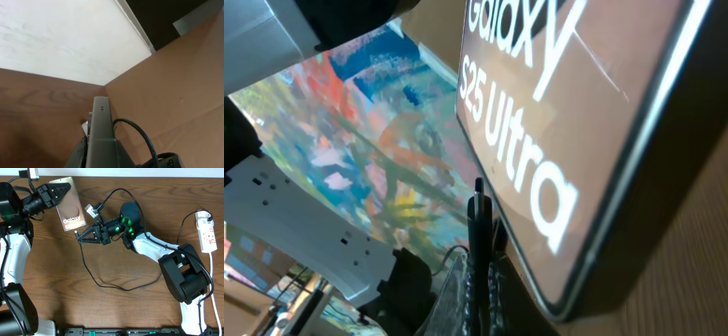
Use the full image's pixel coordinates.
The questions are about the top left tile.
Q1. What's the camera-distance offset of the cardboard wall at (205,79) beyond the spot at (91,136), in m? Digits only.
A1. 0.842

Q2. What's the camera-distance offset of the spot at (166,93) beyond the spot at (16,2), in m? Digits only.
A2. 0.654

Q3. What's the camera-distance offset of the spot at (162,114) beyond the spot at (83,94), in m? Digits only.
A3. 0.140

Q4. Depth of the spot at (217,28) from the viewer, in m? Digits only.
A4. 0.924

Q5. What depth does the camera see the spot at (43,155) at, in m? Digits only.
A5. 0.472

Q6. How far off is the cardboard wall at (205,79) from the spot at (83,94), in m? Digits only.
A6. 0.616

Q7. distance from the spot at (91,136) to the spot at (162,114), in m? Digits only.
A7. 0.969

